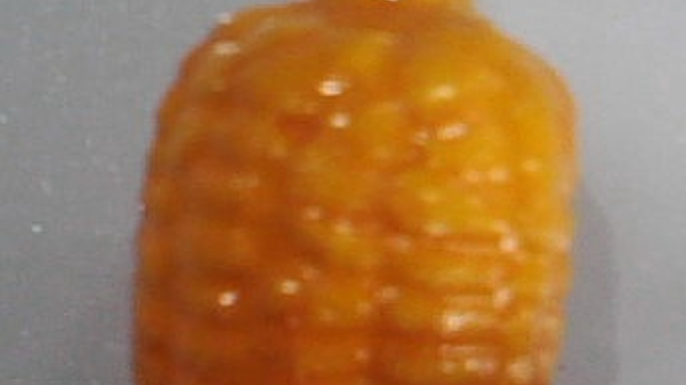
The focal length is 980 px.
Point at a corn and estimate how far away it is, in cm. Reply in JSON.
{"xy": [355, 234], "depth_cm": 8.0}
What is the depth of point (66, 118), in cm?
12.8
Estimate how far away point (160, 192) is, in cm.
8.7
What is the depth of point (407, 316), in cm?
8.1
